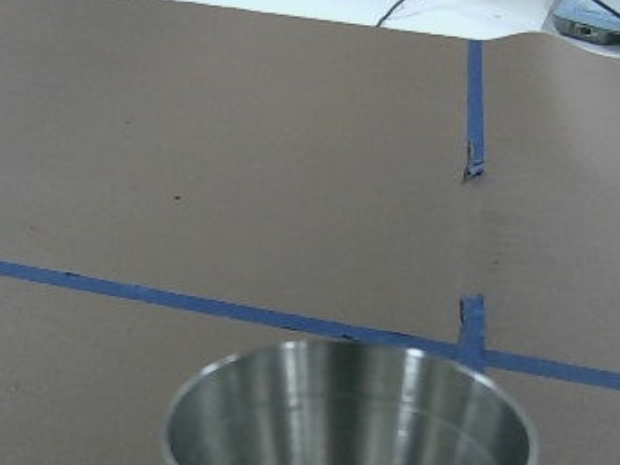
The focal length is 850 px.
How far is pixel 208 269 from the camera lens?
14.32 inches

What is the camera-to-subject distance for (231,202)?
1.370 feet

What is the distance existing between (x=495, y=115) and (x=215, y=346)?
29.6 cm

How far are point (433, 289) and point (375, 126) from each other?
17.0cm

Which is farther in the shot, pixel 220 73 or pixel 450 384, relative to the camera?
pixel 220 73

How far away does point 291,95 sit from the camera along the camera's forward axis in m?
0.54

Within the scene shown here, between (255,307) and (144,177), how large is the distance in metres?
0.12

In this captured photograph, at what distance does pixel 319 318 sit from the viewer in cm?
34.2

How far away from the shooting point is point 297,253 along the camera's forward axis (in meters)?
0.38

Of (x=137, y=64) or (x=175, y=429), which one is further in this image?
(x=137, y=64)

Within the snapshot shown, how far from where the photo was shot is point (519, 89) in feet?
1.93

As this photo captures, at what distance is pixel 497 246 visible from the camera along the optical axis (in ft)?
1.33

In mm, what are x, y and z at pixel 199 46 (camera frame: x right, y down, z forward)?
(-80, -135, 609)

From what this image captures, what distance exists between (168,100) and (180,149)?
2.76 inches

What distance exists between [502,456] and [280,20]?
59.4 centimetres

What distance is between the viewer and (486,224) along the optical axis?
0.42 metres

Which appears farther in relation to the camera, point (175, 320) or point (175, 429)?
point (175, 320)

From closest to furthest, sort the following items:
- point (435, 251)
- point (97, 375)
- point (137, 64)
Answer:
point (97, 375) < point (435, 251) < point (137, 64)

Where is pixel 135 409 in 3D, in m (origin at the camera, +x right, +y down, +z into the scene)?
(-0.060, 0.061, 0.287)

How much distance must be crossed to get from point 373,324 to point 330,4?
0.82m

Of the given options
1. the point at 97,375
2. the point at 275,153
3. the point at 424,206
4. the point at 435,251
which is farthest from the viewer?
the point at 275,153

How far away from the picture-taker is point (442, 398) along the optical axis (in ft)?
0.43

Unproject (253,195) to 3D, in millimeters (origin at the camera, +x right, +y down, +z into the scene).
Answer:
(-28, -19, 425)
